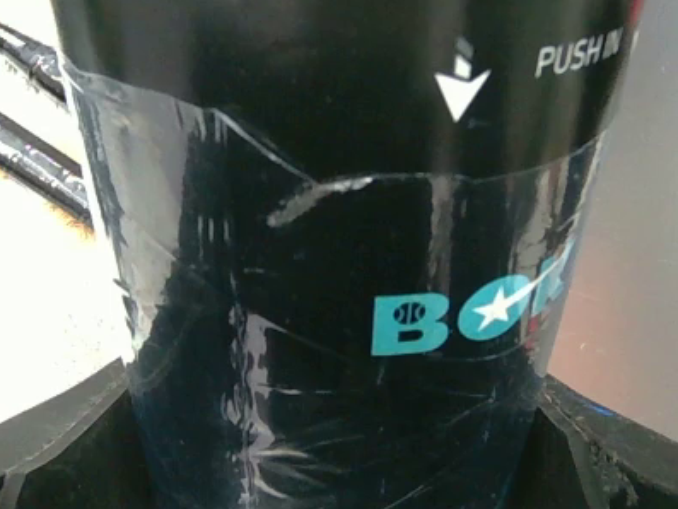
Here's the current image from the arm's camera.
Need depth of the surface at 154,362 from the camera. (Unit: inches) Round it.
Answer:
3in
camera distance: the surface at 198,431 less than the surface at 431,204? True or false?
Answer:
false
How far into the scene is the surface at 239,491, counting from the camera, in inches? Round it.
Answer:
4in
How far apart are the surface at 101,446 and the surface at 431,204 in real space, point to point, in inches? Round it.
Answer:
3in
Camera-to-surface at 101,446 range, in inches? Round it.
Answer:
4in
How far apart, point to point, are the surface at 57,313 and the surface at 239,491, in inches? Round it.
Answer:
11in
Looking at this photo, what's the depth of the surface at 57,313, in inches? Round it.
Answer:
14in
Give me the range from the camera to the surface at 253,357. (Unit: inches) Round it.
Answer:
3in
